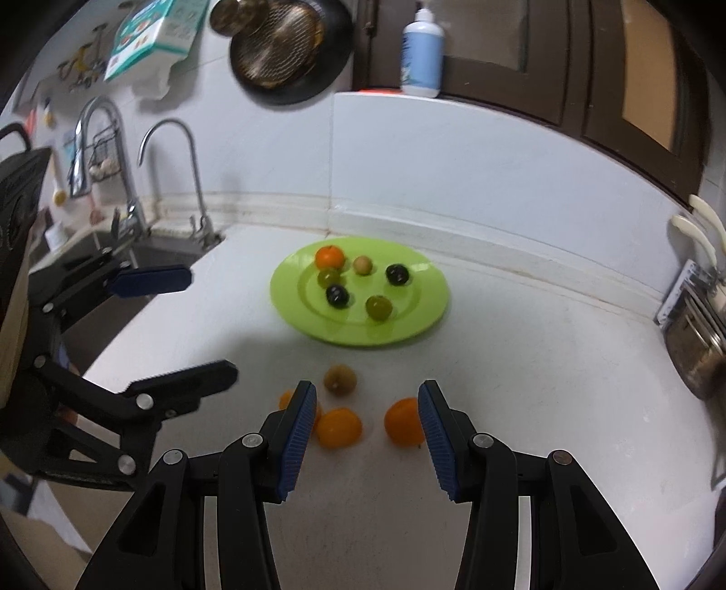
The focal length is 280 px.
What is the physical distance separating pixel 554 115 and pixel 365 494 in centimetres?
56.7

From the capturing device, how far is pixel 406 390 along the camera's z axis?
25.0 centimetres

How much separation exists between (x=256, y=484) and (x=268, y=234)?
0.474m

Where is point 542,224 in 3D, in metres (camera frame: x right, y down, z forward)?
(0.283, -0.140, 0.372)

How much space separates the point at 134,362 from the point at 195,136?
1.543 ft

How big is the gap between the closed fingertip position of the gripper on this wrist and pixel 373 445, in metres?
0.106

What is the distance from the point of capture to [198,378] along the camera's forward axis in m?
0.103

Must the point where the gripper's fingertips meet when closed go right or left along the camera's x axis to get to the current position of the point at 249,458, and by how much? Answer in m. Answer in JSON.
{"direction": "left", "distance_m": 0.036}

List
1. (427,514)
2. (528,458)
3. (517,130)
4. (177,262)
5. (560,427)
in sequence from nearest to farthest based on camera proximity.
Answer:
(528,458), (427,514), (560,427), (517,130), (177,262)

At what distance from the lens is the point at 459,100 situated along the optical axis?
0.337 meters

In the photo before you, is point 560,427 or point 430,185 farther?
point 430,185

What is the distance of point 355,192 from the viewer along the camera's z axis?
0.436m

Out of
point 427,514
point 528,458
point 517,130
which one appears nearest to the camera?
point 528,458

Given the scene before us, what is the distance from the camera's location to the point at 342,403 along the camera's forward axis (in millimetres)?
236

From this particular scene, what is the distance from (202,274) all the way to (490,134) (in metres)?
0.477

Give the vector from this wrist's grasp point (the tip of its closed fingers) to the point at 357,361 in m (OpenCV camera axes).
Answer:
(-0.010, 0.012, 0.144)

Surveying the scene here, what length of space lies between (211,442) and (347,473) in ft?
0.385

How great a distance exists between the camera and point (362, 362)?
272 mm

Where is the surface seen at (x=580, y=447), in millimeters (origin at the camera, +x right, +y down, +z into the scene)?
(214, 136, 194)

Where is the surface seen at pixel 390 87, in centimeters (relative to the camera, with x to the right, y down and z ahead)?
(3.9, -37.3, 35.5)

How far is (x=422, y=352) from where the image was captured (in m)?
0.286

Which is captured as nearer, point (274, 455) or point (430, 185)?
point (274, 455)

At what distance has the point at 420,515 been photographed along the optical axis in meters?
0.163

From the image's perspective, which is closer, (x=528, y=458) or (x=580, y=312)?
(x=528, y=458)

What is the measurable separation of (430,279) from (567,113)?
1.275 feet

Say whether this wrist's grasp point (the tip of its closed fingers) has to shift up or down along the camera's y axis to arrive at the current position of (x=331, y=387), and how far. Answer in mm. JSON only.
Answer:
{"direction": "down", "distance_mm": 28}

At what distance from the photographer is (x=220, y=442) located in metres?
0.193
